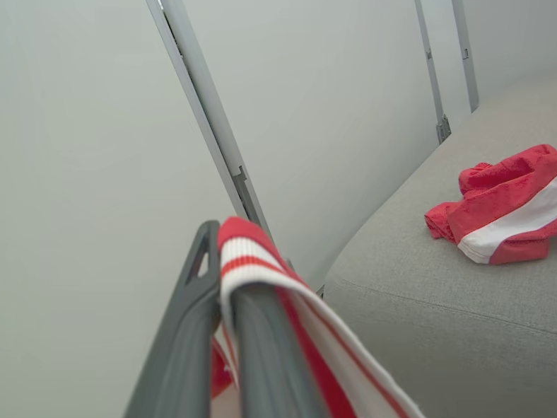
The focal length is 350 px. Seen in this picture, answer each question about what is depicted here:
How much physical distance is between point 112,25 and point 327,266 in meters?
0.79

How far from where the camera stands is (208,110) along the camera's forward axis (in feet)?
2.28

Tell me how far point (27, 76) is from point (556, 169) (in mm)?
696

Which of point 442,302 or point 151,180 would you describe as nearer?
point 442,302

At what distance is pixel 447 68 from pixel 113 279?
4.817 ft

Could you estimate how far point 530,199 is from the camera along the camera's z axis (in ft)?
1.46

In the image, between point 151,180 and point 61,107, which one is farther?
point 151,180

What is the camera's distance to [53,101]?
0.48 m

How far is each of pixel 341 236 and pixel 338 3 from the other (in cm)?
67.3

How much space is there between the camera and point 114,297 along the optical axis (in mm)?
559

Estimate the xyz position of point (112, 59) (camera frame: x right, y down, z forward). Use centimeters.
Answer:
(-27.5, -25.2, 54.1)

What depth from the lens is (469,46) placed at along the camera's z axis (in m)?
1.35

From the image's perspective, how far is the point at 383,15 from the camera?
3.895 feet

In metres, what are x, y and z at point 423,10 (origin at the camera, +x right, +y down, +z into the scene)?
(0.541, -0.742, 1.345)

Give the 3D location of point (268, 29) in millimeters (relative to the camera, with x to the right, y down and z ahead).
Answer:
(-22, -421, 803)

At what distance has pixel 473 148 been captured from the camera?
0.79m

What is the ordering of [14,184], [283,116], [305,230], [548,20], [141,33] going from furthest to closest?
1. [548,20]
2. [305,230]
3. [283,116]
4. [141,33]
5. [14,184]

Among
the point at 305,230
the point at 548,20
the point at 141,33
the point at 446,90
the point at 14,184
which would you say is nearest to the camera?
the point at 14,184

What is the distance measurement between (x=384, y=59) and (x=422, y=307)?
97.3cm

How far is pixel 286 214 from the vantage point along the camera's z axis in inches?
34.64

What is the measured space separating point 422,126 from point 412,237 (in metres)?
1.01

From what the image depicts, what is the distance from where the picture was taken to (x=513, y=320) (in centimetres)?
41.2
